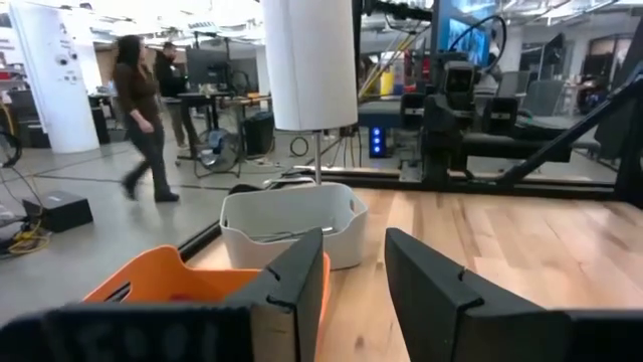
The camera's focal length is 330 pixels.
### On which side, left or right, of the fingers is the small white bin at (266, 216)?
Left

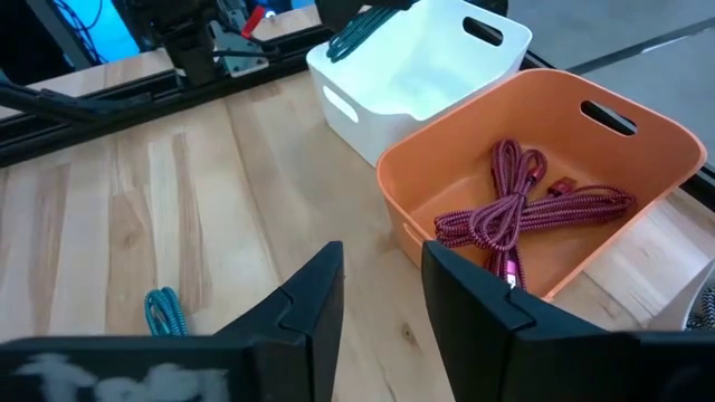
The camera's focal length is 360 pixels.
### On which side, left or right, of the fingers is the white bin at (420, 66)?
Right

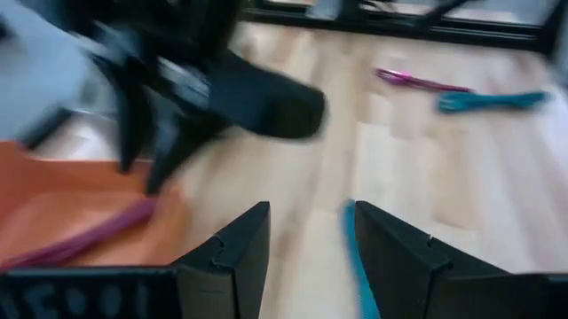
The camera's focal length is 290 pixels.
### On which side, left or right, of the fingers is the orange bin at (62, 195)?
Left

